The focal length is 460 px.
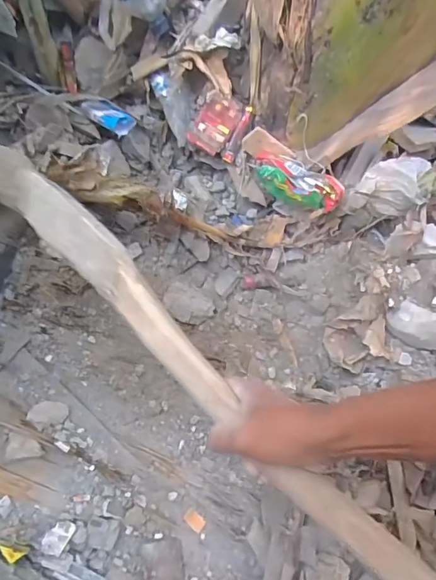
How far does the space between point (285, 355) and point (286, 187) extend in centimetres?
32.6

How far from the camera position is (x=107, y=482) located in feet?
2.590

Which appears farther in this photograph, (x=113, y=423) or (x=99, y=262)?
(x=113, y=423)

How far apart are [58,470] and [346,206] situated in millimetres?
698

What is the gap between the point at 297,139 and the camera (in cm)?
89.8

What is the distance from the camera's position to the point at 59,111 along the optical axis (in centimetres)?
86.1

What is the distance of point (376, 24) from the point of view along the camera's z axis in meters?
0.647

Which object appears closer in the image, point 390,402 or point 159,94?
point 390,402

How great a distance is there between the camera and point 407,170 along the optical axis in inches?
30.83

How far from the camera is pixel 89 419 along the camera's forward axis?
2.672ft

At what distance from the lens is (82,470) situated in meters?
0.786

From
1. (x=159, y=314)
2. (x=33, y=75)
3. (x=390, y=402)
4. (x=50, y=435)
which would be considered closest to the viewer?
(x=390, y=402)

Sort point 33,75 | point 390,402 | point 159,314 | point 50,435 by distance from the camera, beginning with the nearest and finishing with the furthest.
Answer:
point 390,402 → point 159,314 → point 50,435 → point 33,75

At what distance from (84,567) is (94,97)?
813 millimetres

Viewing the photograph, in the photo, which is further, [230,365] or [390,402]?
[230,365]

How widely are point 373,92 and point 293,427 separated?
2.091 ft

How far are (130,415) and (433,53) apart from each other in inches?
31.91

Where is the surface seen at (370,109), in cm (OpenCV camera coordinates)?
(26.6, -31.7, 80.4)

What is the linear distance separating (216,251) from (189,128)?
0.252m

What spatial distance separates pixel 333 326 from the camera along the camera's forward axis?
33.91 inches

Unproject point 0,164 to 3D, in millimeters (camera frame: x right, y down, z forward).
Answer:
(-246, -142, 520)

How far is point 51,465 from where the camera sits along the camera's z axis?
2.515 feet

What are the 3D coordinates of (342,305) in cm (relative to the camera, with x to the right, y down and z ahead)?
(24.8, 3.1, 91.7)
